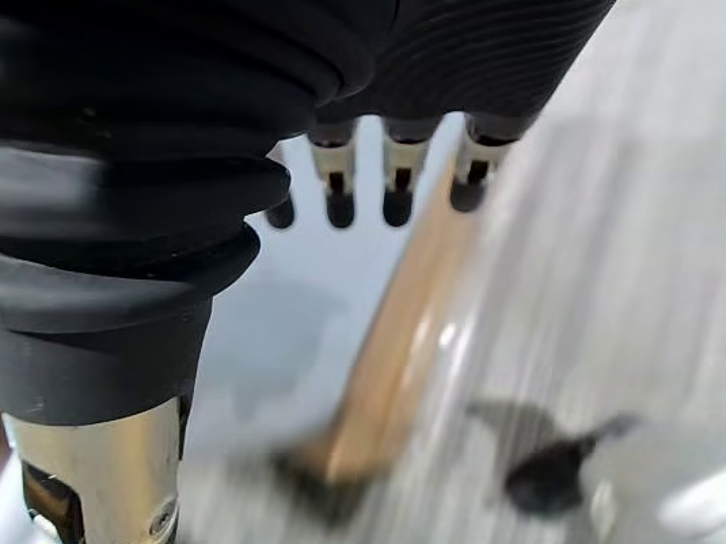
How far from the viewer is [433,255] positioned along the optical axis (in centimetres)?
59.7

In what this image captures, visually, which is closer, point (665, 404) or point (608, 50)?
point (665, 404)

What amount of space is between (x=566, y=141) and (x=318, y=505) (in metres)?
0.686

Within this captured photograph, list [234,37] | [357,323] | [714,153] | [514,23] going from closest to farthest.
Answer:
1. [234,37]
2. [514,23]
3. [357,323]
4. [714,153]

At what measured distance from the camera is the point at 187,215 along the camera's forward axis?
5.5 centimetres

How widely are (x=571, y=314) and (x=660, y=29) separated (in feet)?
1.542

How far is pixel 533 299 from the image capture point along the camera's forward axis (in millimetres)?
597

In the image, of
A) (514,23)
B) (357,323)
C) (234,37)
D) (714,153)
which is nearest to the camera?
(234,37)

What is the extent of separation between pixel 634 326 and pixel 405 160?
0.533 metres

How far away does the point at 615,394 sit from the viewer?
0.523 metres

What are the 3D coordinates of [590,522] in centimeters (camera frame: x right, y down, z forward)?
(27.1, 29.8, 49.4)

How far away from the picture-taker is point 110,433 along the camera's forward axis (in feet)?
0.204

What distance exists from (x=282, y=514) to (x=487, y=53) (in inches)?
29.29

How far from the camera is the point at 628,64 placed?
0.647 metres

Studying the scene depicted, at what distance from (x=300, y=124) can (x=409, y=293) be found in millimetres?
498

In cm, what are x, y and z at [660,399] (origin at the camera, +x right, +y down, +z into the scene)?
(35.6, 15.3, 50.3)

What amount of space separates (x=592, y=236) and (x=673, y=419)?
24.6 centimetres

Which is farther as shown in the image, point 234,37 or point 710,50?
point 710,50

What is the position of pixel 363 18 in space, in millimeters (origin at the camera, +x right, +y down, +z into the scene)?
(0, -36, 58)

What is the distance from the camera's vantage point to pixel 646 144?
1.965 ft

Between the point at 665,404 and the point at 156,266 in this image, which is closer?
the point at 156,266

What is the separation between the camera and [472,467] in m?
0.564

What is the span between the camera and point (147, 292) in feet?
0.181
